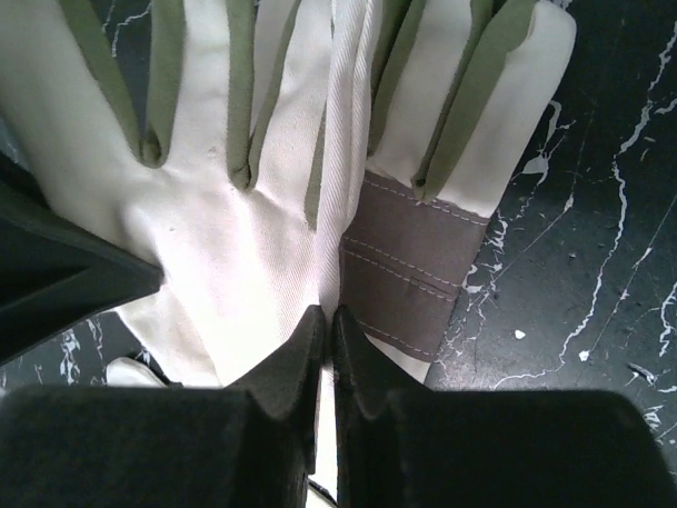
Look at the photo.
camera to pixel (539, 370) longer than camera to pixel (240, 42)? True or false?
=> True.
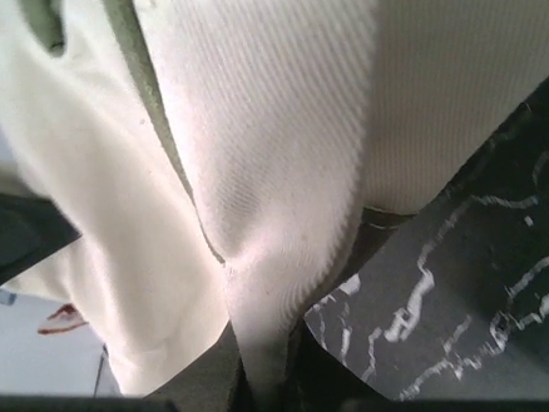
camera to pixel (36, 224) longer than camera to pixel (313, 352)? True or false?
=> True.
